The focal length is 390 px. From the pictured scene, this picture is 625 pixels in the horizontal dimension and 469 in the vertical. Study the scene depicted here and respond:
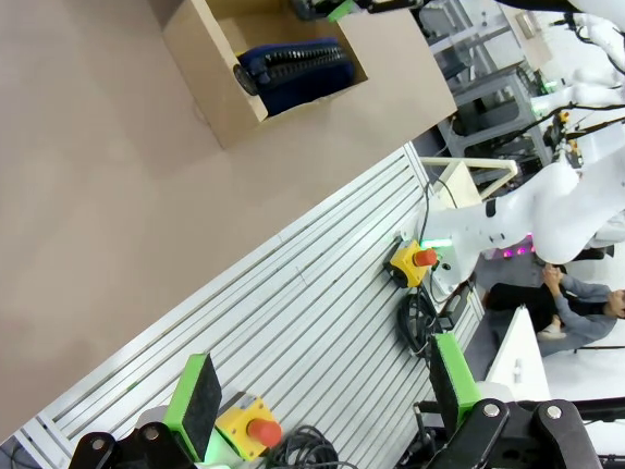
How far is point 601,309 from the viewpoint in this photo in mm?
2063

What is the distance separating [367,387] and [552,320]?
210.3cm

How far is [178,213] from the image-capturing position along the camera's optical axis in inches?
16.92

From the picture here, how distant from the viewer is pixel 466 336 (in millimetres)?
1028

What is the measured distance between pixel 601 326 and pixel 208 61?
8.819 ft

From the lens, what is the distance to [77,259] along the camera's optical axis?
347 mm

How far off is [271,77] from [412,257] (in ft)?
1.748

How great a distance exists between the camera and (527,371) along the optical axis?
109.1 cm

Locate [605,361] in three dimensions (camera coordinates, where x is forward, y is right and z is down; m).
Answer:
(2.103, 2.029, 0.874)

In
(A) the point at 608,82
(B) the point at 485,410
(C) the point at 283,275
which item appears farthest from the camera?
(A) the point at 608,82

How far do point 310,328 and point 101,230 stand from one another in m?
0.435

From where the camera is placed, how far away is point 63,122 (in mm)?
352

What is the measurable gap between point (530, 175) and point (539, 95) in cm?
57.4

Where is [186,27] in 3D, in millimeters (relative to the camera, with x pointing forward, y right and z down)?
(411, -150, -246)

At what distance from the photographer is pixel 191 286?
0.426 m

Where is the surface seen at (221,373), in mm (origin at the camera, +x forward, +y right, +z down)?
(577, -141, 215)

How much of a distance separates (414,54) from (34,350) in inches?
36.47

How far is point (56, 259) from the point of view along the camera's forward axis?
0.332m

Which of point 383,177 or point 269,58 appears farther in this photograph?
point 383,177

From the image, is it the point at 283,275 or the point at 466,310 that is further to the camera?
the point at 466,310

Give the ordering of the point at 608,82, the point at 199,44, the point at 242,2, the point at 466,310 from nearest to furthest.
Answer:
1. the point at 199,44
2. the point at 242,2
3. the point at 466,310
4. the point at 608,82

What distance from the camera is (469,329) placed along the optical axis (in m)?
1.046

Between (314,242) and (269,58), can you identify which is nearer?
(269,58)
